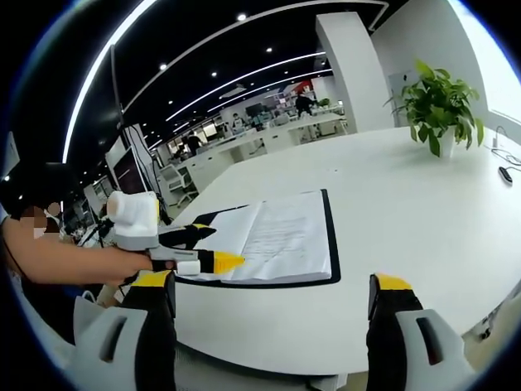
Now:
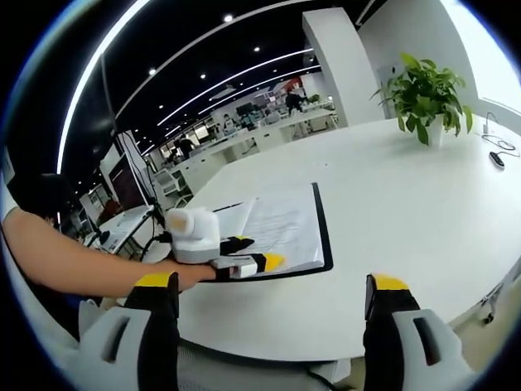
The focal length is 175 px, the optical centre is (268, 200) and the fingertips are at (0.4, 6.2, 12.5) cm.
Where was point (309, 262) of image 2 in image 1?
[316, 272]
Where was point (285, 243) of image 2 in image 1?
[291, 250]
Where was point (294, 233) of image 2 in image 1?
[301, 240]
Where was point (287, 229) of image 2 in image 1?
[294, 237]
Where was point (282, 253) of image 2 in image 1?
[288, 261]
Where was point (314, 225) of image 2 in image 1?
[322, 234]
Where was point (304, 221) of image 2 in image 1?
[312, 229]
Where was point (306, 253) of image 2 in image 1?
[312, 263]
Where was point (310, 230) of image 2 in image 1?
[317, 239]
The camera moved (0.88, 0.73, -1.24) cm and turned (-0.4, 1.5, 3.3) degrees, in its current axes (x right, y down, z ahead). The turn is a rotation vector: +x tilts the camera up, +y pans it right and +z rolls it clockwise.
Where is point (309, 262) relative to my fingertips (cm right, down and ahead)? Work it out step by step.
Same point in image 1: (316, 272)
Lens distortion: small
Without the rotation = (316, 272) rotated by (0.4, -1.5, -3.3) degrees = (315, 267)
Parallax in x = 315 − 309 = 6 px, too small to triangulate
Depth by eye ≈ 27.2 cm
Right of the camera ≈ 6.8 cm
Down from the camera ≈ 10.2 cm
Offset = (right, down, depth) − fingertips = (6.8, 10.2, 27.2) − (0.4, 6.2, 12.5) = (6.4, 4.0, 14.7) cm
If I closed now, would that point be between the fingertips? no
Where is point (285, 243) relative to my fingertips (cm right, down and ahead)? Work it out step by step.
Same point in image 1: (291, 250)
Lens distortion: small
Without the rotation = (291, 250) rotated by (0.4, -1.5, -3.3) degrees = (289, 247)
Parallax in x = 289 − 285 = 4 px, too small to triangulate
Depth by eye ≈ 34.0 cm
Right of the camera = (x − centre x) × depth ÷ focal length = (285 − 268) × 34.0 ÷ 175 = 3.3 cm
Down from the camera = (y − centre y) × depth ÷ focal length = (243 − 200) × 34.0 ÷ 175 = 8.4 cm
Offset = (right, down, depth) − fingertips = (3.3, 8.4, 34.0) − (0.4, 6.2, 12.5) = (2.9, 2.2, 21.5) cm
If I closed now, would that point be between the fingertips? no
